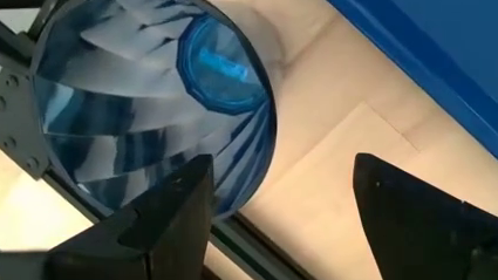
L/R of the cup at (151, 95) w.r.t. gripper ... left
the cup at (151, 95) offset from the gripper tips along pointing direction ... 0.099 meters
